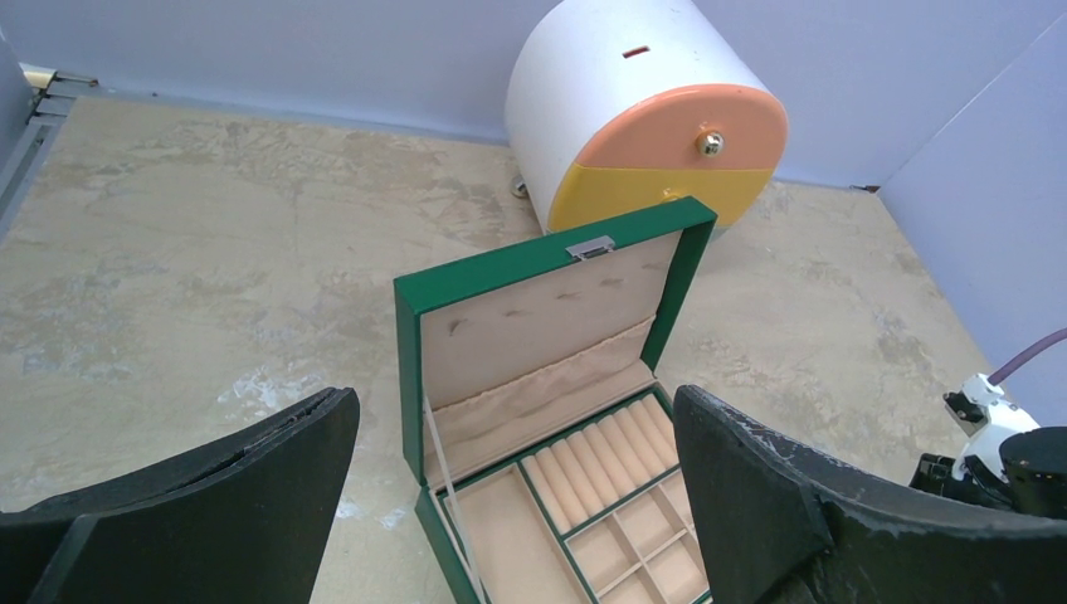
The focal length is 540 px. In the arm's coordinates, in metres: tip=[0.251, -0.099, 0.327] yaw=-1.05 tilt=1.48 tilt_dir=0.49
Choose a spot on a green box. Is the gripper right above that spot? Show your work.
Green box: pixel (535, 321)
Where the gripper would land: (414, 591)
Gap right in the picture: about 0.047 m
Gap up in the picture: about 0.141 m
Picture right, in the arm's axes = (cos(yaw), sin(yaw)) = (cos(-1.05), sin(-1.05)) = (0.498, -0.867)
Picture up, in the arm's axes = (-sin(yaw), cos(yaw)) = (0.867, 0.498)
Move = gap right * picture right + gap up * picture up = 0.047 * (0.498, -0.867) + 0.141 * (0.867, 0.498) = (0.146, 0.029) m
Goal = tip + move = (0.251, -0.099) + (0.146, 0.029) = (0.397, -0.070) m
Length of the move = sqrt(0.146^2 + 0.029^2) = 0.149 m
Lined up (within 0.02 m)? 0.149 >= 0.02, so no
